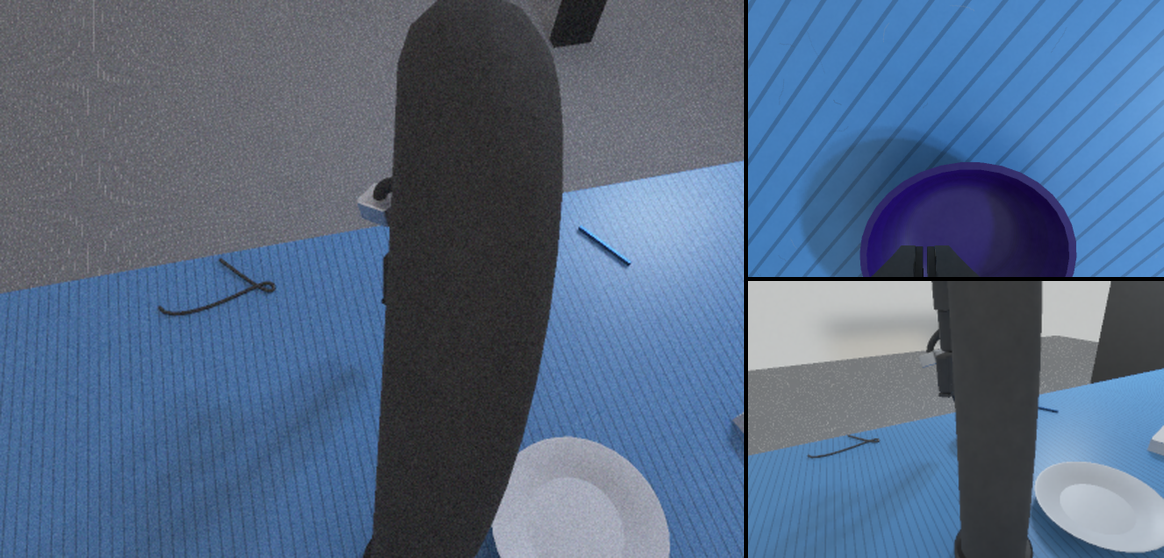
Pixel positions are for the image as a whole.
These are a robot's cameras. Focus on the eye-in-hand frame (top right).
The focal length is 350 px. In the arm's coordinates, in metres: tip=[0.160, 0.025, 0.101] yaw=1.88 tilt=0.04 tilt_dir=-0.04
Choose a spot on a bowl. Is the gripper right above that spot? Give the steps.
Bowl: at (980, 230)
Where the gripper would land: (926, 182)
Error right in the picture ≈ 0.026 m
Error up in the picture ≈ -0.030 m
Picture right, in the arm's axes = (cos(yaw), sin(yaw)) = (cos(1.88), sin(1.88)) = (-0.304, 0.953)
Picture up, in the arm's axes = (-sin(yaw), cos(yaw)) = (-0.953, -0.304)
Move = error right * picture right + error up * picture up = 0.026 * (-0.304, 0.953) + (-0.030) * (-0.953, -0.304) = (0.021, 0.034) m
Goal = tip + move = (0.160, 0.025) + (0.021, 0.034) = (0.181, 0.059) m
Length of the move = sqrt(0.021^2 + 0.034^2) = 0.040 m
Lined up (within 0.02 m)? 0.040 >= 0.02, so no
